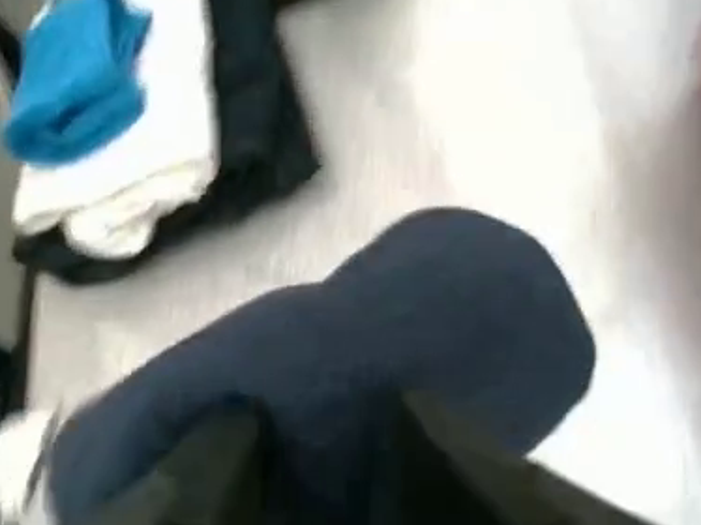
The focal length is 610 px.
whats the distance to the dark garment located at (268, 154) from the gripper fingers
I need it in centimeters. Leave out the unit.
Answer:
43.2
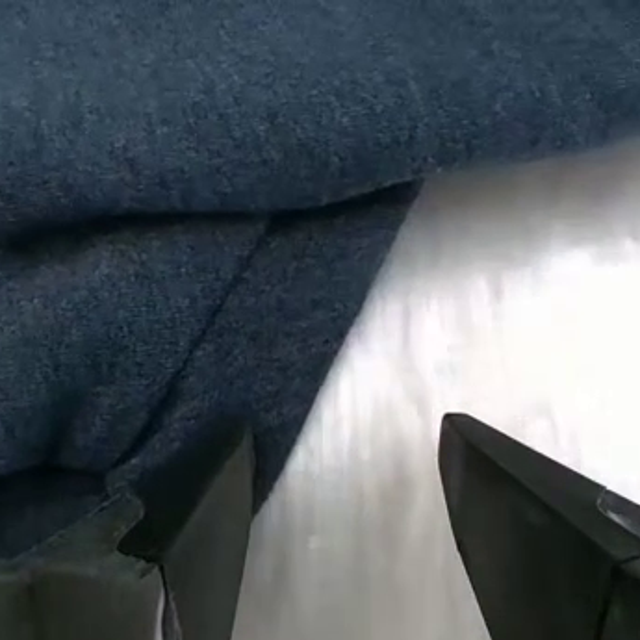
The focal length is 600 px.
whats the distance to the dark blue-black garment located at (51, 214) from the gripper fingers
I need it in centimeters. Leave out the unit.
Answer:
7.1
